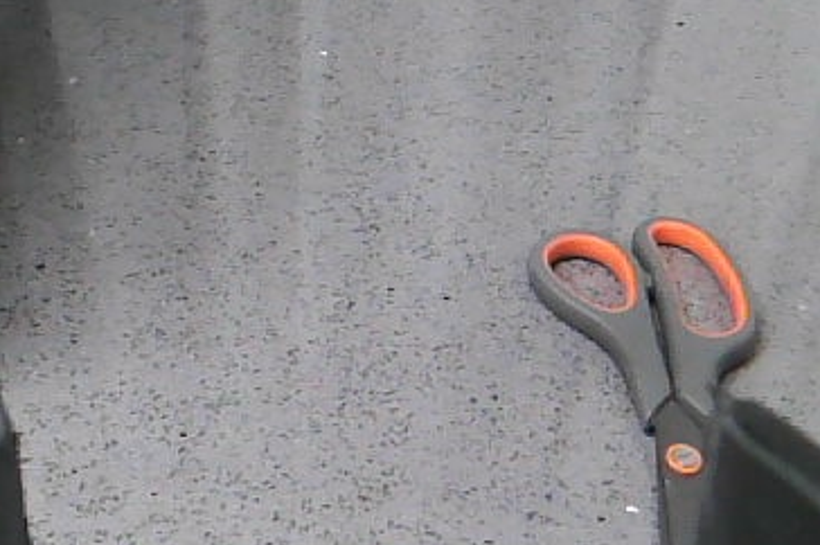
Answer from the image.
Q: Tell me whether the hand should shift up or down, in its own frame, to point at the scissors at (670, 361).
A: down
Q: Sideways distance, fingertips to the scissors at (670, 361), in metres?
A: right 0.103 metres
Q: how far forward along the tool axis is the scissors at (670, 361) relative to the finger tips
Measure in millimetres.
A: 222 millimetres
